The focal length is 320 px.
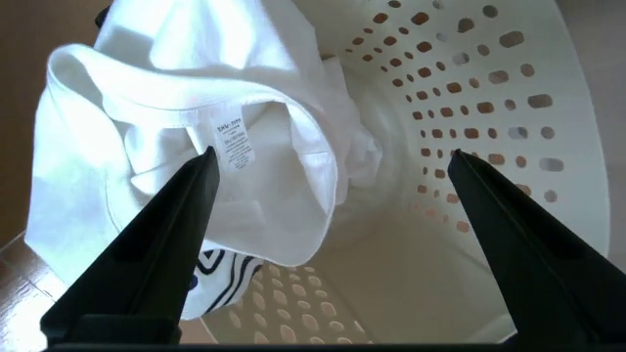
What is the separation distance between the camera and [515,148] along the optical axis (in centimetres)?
35.3

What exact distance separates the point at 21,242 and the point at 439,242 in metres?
0.586

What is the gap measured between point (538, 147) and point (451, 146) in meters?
0.124

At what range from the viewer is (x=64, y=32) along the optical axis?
16.38 inches

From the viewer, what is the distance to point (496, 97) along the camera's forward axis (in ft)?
1.162

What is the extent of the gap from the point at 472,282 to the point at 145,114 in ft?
1.221

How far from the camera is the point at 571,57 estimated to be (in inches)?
10.61

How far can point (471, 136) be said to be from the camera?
1.347ft

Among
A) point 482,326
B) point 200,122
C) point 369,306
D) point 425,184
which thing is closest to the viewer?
point 200,122

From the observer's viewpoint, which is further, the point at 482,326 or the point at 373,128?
the point at 373,128

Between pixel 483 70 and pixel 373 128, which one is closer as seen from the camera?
pixel 483 70

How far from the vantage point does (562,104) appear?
0.294 metres

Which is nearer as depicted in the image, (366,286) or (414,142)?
(366,286)

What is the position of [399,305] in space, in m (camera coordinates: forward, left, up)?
(0.381, -0.106, -0.155)

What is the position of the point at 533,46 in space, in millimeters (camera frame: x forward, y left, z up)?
(288, -205, 121)

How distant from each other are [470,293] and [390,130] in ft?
0.926

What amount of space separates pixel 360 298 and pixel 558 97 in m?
0.308

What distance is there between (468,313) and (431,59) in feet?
0.995

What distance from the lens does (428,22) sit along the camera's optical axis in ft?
1.151

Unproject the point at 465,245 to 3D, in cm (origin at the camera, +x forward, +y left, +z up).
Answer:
(39.9, -19.5, -8.7)

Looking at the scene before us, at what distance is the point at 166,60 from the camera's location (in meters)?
0.193

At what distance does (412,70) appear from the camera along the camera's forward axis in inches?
17.24

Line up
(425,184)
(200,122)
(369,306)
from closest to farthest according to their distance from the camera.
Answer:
(200,122) → (369,306) → (425,184)
